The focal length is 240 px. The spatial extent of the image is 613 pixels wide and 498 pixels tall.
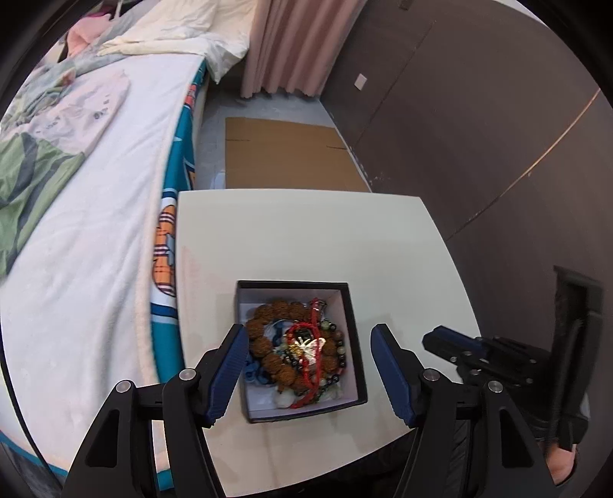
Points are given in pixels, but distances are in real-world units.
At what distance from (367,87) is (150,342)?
1.429 metres

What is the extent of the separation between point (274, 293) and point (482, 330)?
2.525 feet

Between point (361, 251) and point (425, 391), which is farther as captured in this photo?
point (361, 251)

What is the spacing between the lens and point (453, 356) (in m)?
0.158

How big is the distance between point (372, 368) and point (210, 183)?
884mm

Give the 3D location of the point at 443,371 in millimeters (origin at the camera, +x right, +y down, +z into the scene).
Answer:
(197, 152, 277)

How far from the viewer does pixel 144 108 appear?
12.89 inches

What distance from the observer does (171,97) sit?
369 millimetres

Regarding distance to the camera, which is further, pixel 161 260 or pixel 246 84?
pixel 246 84

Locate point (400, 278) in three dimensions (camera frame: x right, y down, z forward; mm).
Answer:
(135, 18, 327)

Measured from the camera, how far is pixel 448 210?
2.404 feet

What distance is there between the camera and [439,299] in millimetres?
335

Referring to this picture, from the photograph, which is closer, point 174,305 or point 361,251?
point 174,305

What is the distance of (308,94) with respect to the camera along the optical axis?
4.499ft

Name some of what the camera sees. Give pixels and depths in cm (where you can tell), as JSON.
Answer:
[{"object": "bed", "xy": [77, 237]}, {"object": "brown bead bracelet", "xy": [268, 337]}, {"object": "black box", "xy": [356, 345], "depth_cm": 20.5}, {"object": "red cord bracelet", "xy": [310, 358]}, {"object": "white table", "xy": [307, 237], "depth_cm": 30.6}]

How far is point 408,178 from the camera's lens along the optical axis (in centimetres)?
89.3

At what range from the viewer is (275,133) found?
1122mm

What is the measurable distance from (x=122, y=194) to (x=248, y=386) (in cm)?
29.2
